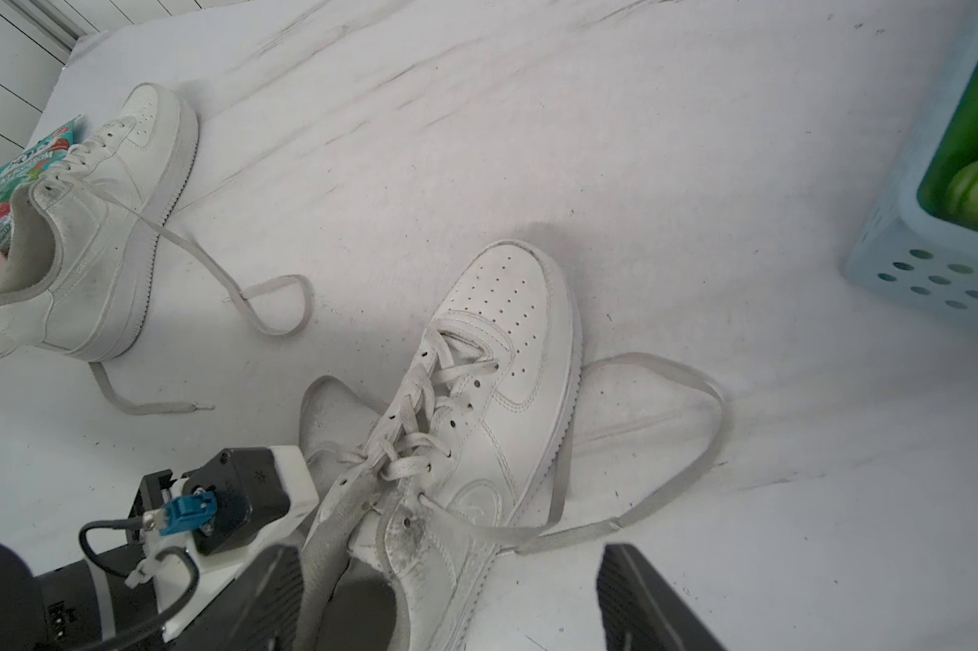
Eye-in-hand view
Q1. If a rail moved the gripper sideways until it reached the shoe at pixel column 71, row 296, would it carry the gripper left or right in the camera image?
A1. left

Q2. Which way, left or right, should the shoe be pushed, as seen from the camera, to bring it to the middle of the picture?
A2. right

